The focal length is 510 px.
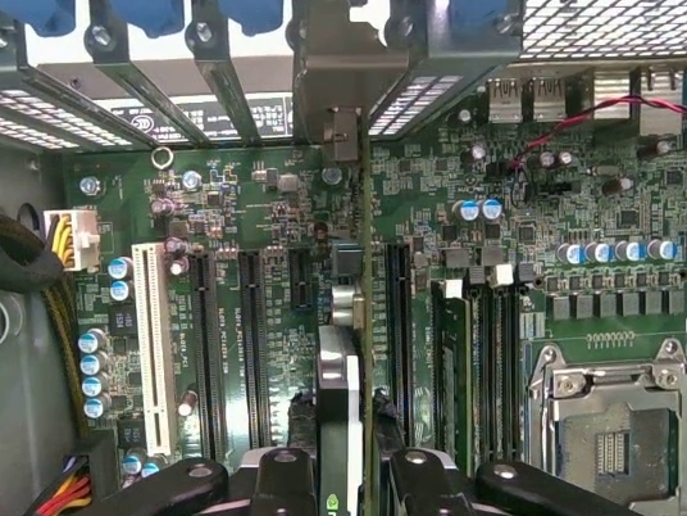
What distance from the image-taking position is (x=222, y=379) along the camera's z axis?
0.213 metres

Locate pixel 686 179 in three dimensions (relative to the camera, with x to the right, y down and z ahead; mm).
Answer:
(151, -35, 228)

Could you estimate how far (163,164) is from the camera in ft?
0.674

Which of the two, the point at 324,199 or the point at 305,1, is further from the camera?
the point at 324,199

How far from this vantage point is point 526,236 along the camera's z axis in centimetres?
22.2

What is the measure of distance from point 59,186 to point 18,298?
5.5 centimetres

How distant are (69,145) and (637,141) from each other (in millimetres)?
233

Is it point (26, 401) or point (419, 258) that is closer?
point (26, 401)

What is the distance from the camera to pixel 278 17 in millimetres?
95

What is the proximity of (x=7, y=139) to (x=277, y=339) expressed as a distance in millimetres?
124

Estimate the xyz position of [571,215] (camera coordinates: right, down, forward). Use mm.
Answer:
(99, -19, 224)

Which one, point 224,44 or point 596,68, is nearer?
point 224,44

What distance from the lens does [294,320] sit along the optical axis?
0.215 m

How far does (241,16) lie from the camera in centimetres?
9.3

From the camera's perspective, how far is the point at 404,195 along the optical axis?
0.216m

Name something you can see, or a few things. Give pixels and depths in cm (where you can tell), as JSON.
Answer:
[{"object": "gpu", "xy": [344, 374]}, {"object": "motherboard", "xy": [255, 204], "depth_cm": 21.1}, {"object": "CPU socket", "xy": [613, 425], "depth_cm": 23.0}]

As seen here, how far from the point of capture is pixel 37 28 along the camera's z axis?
0.091 m
